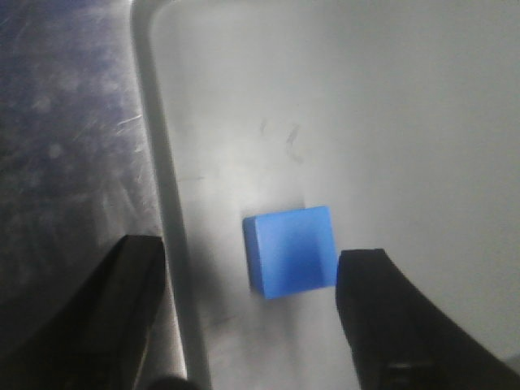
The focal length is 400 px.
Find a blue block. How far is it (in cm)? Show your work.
Location: (289, 244)
Opposite edges: (285, 211), (297, 291)
Size in pixels = sqrt((297 - 285)**2 + (291 - 211)**2) = 81 px
Physical size ~ 3.5 cm
Depth = focal length * physical size / size in pixels = 400 * 3.5 / 81 = 17.3 cm
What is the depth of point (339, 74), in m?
0.233
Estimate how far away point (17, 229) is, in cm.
19.4
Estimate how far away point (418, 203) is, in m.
0.235
